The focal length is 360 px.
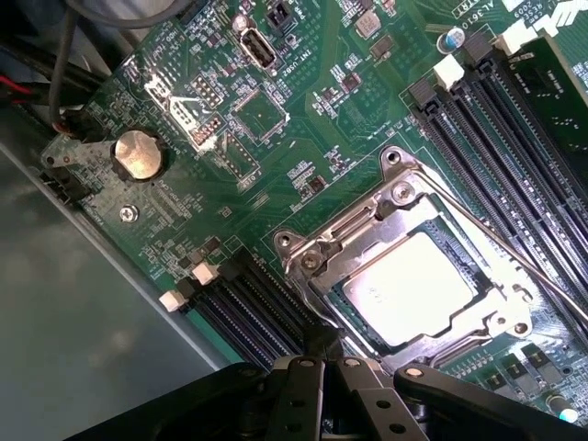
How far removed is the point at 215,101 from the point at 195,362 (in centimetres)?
11.8

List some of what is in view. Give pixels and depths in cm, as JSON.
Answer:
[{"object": "coin battery", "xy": [137, 153], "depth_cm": 14.8}, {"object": "motherboard", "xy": [304, 130], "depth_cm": 14.3}, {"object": "cpu", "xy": [408, 290], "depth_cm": 15.0}]

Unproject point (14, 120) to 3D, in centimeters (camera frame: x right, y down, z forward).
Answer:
(-12.4, -4.6, 15.9)

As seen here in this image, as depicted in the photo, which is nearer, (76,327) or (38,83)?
(38,83)

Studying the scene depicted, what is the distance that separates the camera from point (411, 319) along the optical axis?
0.505ft

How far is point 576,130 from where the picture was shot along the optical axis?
113mm

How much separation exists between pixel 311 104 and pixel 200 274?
0.080 meters

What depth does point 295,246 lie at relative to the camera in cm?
15.7

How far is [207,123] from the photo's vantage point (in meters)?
0.146

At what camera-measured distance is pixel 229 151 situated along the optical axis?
0.149 meters

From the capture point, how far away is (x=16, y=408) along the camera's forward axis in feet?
0.625

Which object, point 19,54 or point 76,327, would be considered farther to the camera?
point 76,327

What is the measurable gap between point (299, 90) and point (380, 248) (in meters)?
0.070

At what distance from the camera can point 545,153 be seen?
0.443 ft

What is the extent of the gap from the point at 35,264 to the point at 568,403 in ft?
0.823

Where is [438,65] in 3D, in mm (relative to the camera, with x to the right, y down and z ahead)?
(47, -51, 115)

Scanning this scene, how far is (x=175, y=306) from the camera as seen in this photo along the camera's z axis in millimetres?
151

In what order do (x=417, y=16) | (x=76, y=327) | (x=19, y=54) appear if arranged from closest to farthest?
(x=417, y=16)
(x=19, y=54)
(x=76, y=327)
